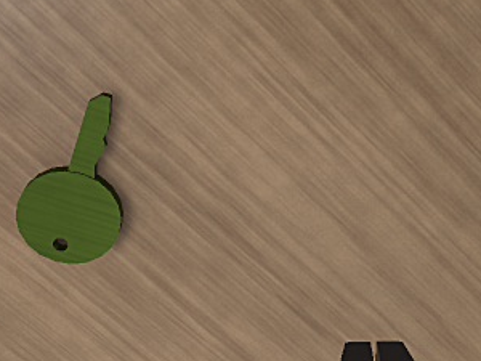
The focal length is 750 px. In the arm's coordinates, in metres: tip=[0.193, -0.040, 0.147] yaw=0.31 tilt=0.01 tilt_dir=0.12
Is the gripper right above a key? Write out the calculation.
Key: pixel (74, 198)
Spot straight below the gripper: (330, 120)
Offset right in the picture ≈ -0.066 m
Offset up in the picture ≈ -0.019 m
Picture right, in the arm's axes = (cos(yaw), sin(yaw)) = (cos(0.31), sin(0.31)) = (0.952, 0.305)
Picture up, in the arm's axes = (-sin(yaw), cos(yaw)) = (-0.305, 0.952)
Move = offset right × picture right + offset up × picture up = -0.066 × (0.952, 0.305) + (-0.019) × (-0.305, 0.952) = (-0.057, -0.038) m
New position = tip + move = (0.193, -0.040) + (-0.057, -0.038) = (0.136, -0.078) m
Length of the move = √((-0.057)² + (-0.038)²) = 0.069 m
Lined up (within 0.02 m)? 0.069 ≥ 0.02, so no
